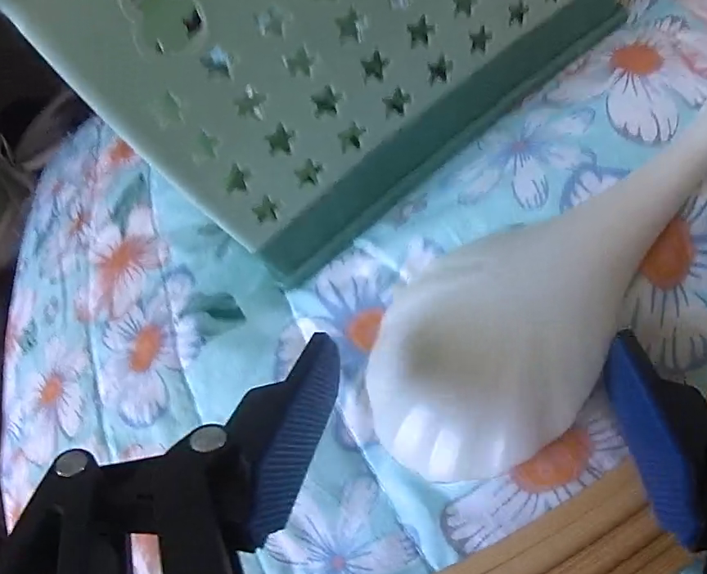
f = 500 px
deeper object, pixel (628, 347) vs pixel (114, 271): pixel (114, 271)
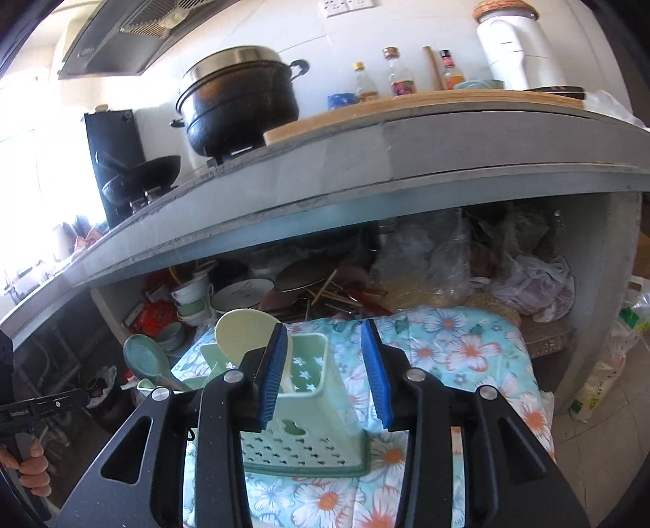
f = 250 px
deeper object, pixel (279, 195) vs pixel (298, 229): pixel (298, 229)
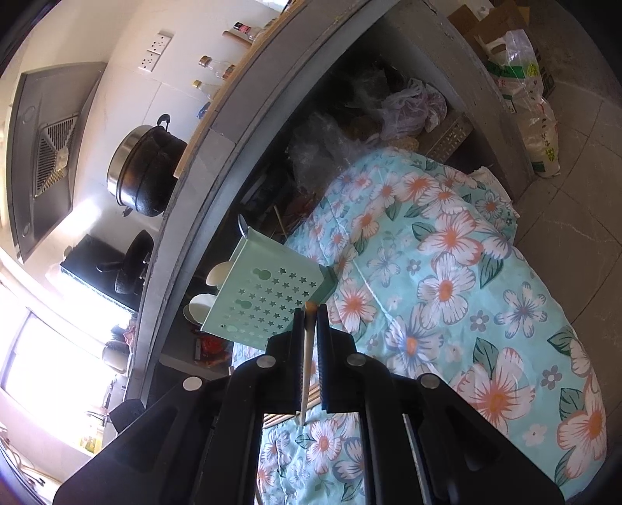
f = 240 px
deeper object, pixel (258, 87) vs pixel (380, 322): pixel (258, 87)
